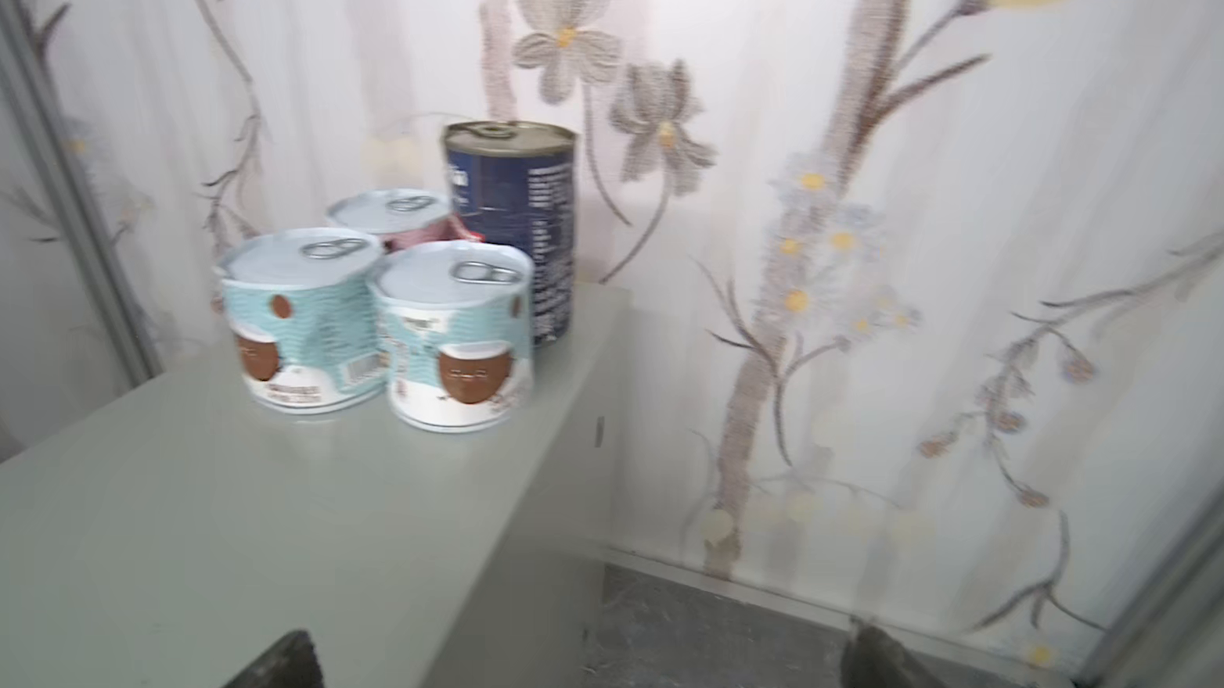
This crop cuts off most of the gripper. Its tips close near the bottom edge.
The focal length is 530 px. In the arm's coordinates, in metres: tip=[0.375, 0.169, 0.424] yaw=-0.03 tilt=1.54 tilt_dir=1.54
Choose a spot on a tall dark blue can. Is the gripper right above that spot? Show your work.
Tall dark blue can: pixel (510, 161)
Spot straight below the gripper: below the image
Error right in the image ≈ -0.033 m
Error up in the image ≈ 0.210 m
Image right, in the arm's axes = (cos(yaw), sin(yaw)) = (cos(-0.03), sin(-0.03)) = (1.000, -0.030)
Image up, in the arm's axes = (-sin(yaw), cos(yaw)) = (0.030, 1.000)
Move = error right · image right + error up · image up = -0.033 · (1.000, -0.030) + 0.210 · (0.030, 1.000) = (-0.027, 0.211) m
Target = tip + move = (0.375, 0.169) + (-0.027, 0.211) = (0.348, 0.380) m
Distance to move = √((-0.027)² + 0.211²) = 0.213 m
Lined up (within 0.02 m)? 0.213 ≥ 0.02, so no
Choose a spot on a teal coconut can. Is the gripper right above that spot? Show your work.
Teal coconut can: pixel (448, 288)
Spot straight below the gripper: below the image
Error right in the image ≈ -0.057 m
Error up in the image ≈ 0.164 m
Image right, in the arm's axes = (cos(yaw), sin(yaw)) = (cos(-0.03), sin(-0.03)) = (1.000, -0.030)
Image up, in the arm's axes = (-sin(yaw), cos(yaw)) = (0.030, 1.000)
Move = error right · image right + error up · image up = -0.057 · (1.000, -0.030) + 0.164 · (0.030, 1.000) = (-0.052, 0.166) m
Target = tip + move = (0.375, 0.169) + (-0.052, 0.166) = (0.323, 0.335) m
Distance to move = √((-0.052)² + 0.166²) = 0.174 m
Lined up (within 0.02 m)? 0.174 ≥ 0.02, so no
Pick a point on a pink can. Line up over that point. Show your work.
Pink can: pixel (406, 216)
Spot straight below the gripper: below the image
Error right in the image ≈ -0.101 m
Error up in the image ≈ 0.254 m
Image right, in the arm's axes = (cos(yaw), sin(yaw)) = (cos(-0.03), sin(-0.03)) = (1.000, -0.030)
Image up, in the arm's axes = (-sin(yaw), cos(yaw)) = (0.030, 1.000)
Move = error right · image right + error up · image up = -0.101 · (1.000, -0.030) + 0.254 · (0.030, 1.000) = (-0.093, 0.257) m
Target = tip + move = (0.375, 0.169) + (-0.093, 0.257) = (0.282, 0.426) m
Distance to move = √((-0.093)² + 0.257²) = 0.273 m
Lined up already (within 0.02 m)? 0.273 ≥ 0.02, so no
